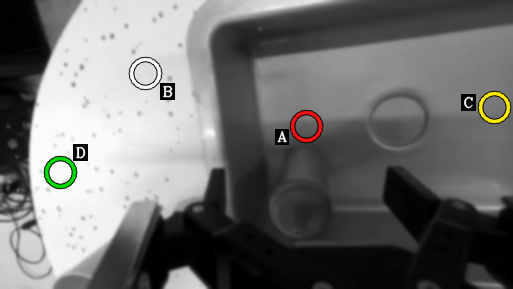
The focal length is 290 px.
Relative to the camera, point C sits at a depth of 7.6 inches.
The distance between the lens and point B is 7.0 inches.
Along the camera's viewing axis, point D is 8.5 inches out.
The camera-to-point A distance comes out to 8.9 inches.
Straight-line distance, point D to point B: 4.2 inches.
